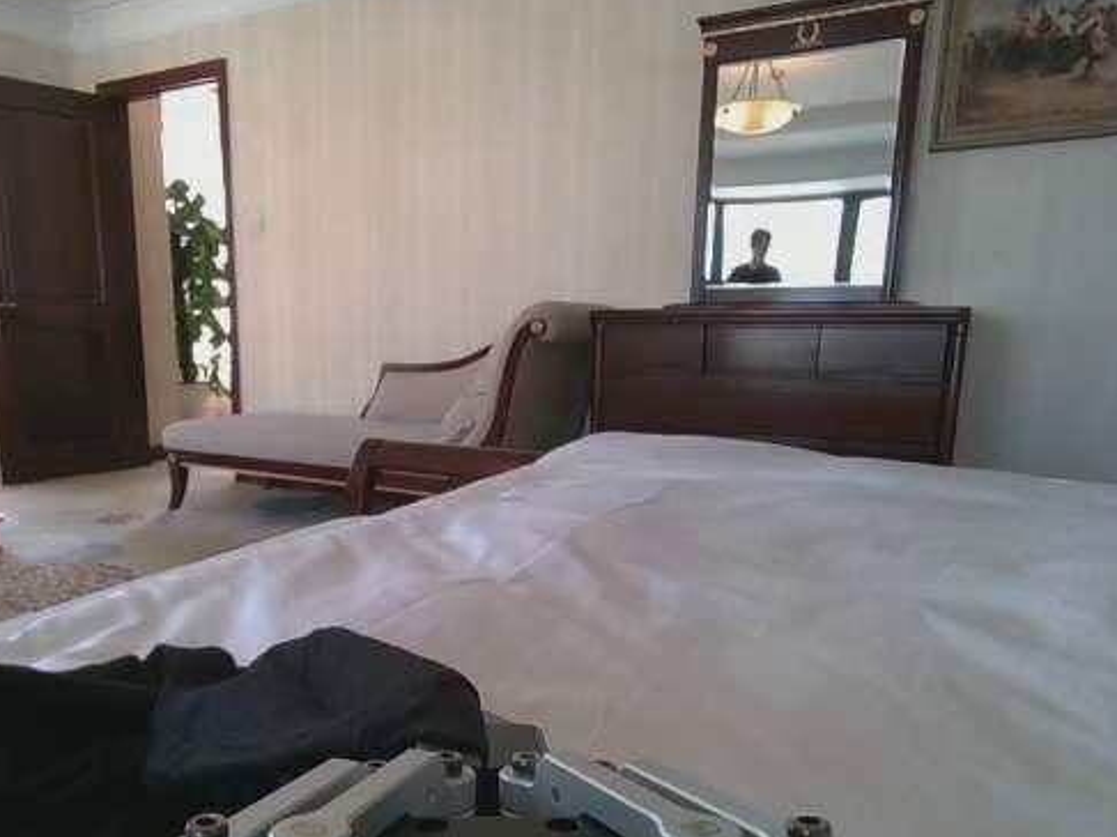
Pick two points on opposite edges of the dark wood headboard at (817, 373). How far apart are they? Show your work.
Actual span ≈ 113.3 cm
Edges: (595, 355), (959, 386)
Span in the image = √((959 - 595)² + (386 - 355)²) = 365 px
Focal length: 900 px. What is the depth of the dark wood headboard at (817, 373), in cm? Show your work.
Distance = focal length · actual span / span in the image = 900 · 113.3 / 365 = 279.4 cm
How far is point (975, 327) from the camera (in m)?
2.996
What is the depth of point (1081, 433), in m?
2.902
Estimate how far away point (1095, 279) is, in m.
2.805
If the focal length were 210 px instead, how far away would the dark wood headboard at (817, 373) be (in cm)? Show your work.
Distance = focal length · actual span / span in the image = 210 · 113.3 / 365 = 65.2 cm
